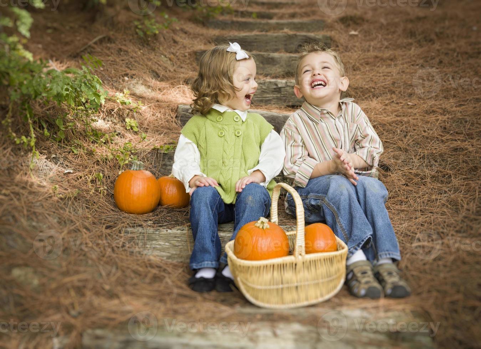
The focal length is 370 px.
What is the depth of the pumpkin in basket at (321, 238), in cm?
196.4
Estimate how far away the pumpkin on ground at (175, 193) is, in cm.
272.9
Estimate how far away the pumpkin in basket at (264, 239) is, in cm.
188.3
